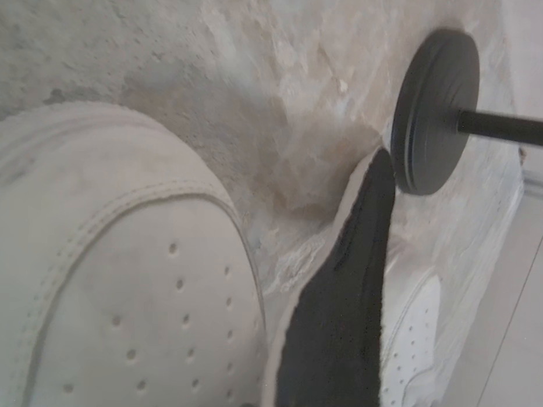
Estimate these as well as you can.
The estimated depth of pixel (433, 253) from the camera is 38.4 cm.
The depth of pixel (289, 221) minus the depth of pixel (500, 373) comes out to -46.0 cm.
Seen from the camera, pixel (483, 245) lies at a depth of 54.0 cm.
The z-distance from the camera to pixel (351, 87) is 20.6 cm.
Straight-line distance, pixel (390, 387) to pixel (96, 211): 19.9 cm.
